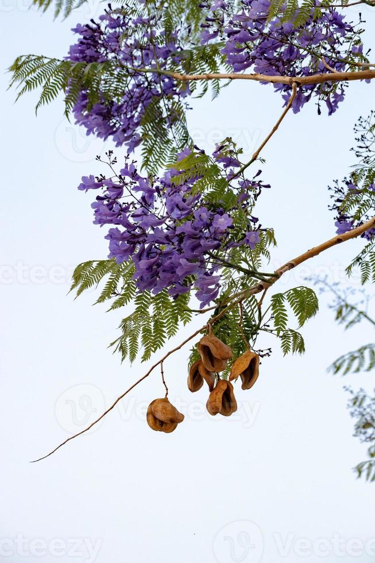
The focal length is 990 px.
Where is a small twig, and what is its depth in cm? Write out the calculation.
Location: (271, 131)
Edge pixels: (234, 177), (296, 82)
Size in pixels = √((296 − 234)² + (177 − 82)²) = 113 px
Actual size ≈ 16.9 cm
Depth = focal length × actual size ÷ size in pixels = 990 × 16.9 ÷ 113 = 148.1 cm
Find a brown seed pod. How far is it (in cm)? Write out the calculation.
Location: (213, 353)
Edge pixels: (204, 336), (223, 369)
Size in pixels = √((223 − 204)² + (369 − 336)²) = 38 px
Actual size ≈ 5.1 cm
Depth = focal length × actual size ÷ size in pixels = 990 × 5.1 ÷ 38 = 132.9 cm
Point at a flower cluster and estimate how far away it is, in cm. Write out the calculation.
Location: (173, 226)
Edge pixels: (78, 188), (258, 241)
Size in pixels = √((258 − 78)² + (241 − 188)²) = 188 px
Actual size ≈ 26.9 cm
Depth = focal length × actual size ÷ size in pixels = 990 × 26.9 ÷ 188 = 141.7 cm
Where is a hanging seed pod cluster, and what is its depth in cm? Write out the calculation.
Location: (212, 380)
Edge pixels: (150, 427), (252, 351)
Size in pixels = √((252 − 150)² + (427 − 351)²) = 127 px
Actual size ≈ 17.2 cm
Depth = focal length × actual size ÷ size in pixels = 990 × 17.2 ÷ 127 = 134.1 cm
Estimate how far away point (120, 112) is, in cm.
184.9
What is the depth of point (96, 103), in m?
1.84
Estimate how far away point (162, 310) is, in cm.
149.7
